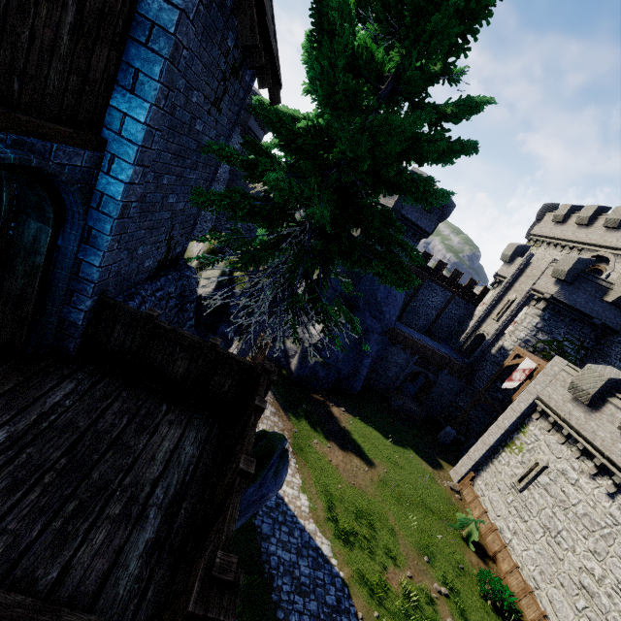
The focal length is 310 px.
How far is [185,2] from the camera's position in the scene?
10.8ft

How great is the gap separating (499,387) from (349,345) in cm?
1341

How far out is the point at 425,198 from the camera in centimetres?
624

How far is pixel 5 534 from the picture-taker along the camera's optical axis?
2.75 meters

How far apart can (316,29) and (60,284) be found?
5.69m

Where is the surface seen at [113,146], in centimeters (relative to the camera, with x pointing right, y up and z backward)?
(-237, 197, -372)

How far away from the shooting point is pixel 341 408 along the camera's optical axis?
22422mm

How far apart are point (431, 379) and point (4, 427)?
2869 cm

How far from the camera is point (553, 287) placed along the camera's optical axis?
24.1 m

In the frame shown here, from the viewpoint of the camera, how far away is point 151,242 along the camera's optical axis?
662 cm

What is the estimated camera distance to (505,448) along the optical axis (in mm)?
19906

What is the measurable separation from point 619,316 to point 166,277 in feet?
96.6

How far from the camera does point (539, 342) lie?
969 inches

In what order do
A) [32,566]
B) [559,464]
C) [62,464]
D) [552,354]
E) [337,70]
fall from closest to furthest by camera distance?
[32,566] < [62,464] < [337,70] < [559,464] < [552,354]

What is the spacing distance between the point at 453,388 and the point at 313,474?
17.7m

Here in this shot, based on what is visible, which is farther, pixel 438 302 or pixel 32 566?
pixel 438 302

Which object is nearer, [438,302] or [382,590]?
[382,590]

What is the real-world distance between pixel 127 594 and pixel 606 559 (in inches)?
776

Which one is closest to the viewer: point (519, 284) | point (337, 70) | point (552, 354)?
point (337, 70)

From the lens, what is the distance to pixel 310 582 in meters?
11.5

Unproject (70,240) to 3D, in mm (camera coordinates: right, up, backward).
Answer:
(-2938, 861, -3799)

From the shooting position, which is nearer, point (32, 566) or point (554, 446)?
point (32, 566)

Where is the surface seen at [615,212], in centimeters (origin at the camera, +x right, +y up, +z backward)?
(2580, 833, -2625)
